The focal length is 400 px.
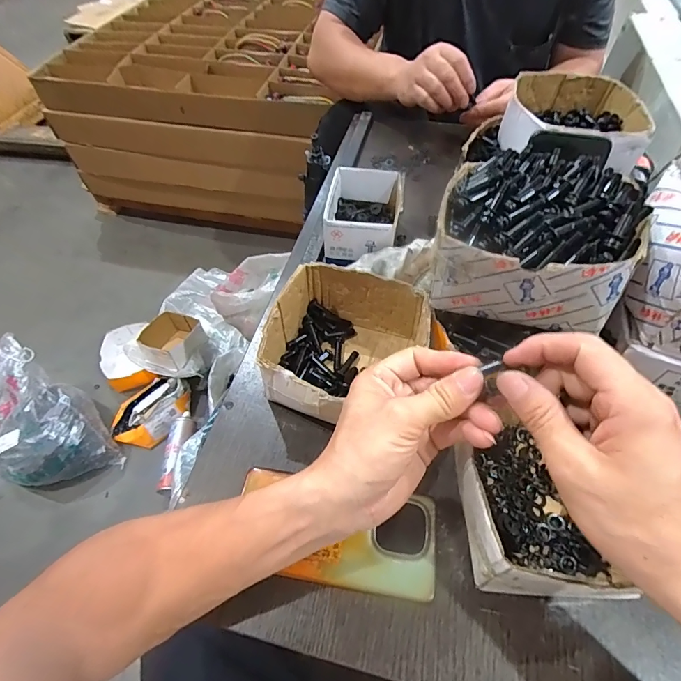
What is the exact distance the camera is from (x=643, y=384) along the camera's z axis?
0.642 ft

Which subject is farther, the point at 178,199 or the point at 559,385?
the point at 178,199

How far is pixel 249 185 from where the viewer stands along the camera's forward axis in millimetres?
1358

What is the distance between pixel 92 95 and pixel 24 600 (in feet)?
4.45

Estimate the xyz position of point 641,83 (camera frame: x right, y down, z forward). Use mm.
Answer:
(558, -475, 736)

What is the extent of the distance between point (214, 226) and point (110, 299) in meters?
0.48

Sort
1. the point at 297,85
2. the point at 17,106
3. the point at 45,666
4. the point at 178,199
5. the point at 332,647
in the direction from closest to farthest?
the point at 45,666 → the point at 332,647 → the point at 297,85 → the point at 178,199 → the point at 17,106

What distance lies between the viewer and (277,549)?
9.97 inches

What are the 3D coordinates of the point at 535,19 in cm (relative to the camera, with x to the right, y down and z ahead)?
(35.9, -59.1, 73.0)

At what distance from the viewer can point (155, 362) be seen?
107.2 centimetres

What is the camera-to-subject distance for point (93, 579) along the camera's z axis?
0.25m

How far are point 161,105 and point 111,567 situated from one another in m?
1.32

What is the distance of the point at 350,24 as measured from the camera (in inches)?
30.67

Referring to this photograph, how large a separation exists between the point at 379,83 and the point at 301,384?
2.110ft

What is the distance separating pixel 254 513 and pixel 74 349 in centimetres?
116.8

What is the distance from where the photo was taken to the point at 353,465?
0.24 m

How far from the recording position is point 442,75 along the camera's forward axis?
60.0 centimetres

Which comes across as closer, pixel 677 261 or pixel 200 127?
pixel 677 261

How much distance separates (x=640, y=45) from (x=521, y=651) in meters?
1.05

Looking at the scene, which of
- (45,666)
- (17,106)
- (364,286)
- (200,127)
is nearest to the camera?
(45,666)

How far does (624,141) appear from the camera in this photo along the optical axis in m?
0.43

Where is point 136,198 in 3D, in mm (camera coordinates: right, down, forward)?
(-753, -524, 1469)

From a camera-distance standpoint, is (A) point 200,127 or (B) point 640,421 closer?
(B) point 640,421
